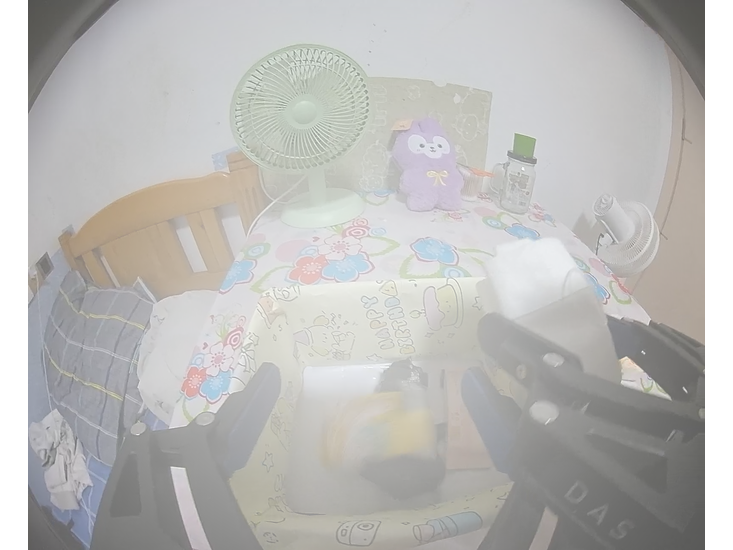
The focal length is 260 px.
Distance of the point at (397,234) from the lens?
~43.2 centimetres.
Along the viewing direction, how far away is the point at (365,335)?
~20.0 centimetres.
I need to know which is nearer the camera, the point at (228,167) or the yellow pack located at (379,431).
The yellow pack located at (379,431).
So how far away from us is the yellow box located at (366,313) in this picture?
~18.7 centimetres.
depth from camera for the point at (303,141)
~32.3 centimetres.
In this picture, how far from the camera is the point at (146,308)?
~56.8 centimetres.
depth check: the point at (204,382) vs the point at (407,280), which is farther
The point at (204,382).
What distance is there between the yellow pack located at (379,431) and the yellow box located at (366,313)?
~8.3 centimetres.
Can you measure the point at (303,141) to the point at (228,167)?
~31.1 centimetres.
